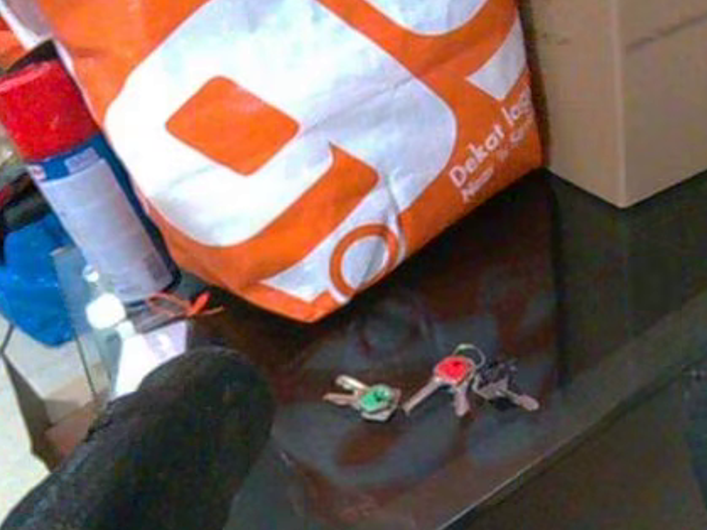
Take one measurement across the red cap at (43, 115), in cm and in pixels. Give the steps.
Physical size ≈ 6.0 cm
Edge pixels: (19, 69), (63, 152)
Apparent size = sqrt((63 - 19)^2 + (152 - 69)^2) = 94 px
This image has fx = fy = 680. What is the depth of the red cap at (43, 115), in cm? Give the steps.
Depth = focal length * physical size / apparent size = 680 * 6.0 / 94 = 43.4 cm
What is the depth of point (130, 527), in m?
0.065
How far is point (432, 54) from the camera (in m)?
0.431
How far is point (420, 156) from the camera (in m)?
0.460
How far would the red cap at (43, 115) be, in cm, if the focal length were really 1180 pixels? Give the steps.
Depth = focal length * physical size / apparent size = 1180 * 6.0 / 94 = 75.3 cm
